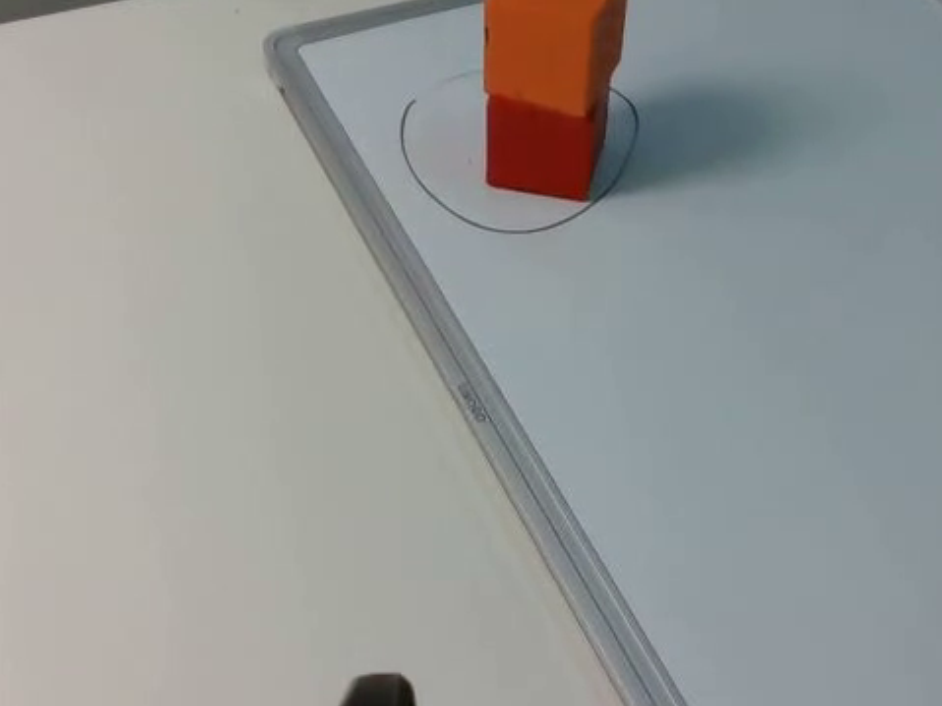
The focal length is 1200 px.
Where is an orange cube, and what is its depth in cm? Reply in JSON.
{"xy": [557, 2], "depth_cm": 51.8}
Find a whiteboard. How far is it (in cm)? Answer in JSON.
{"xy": [793, 370], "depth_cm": 51.6}
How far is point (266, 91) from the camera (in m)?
0.660
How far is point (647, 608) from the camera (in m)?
0.441
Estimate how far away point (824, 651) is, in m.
0.429
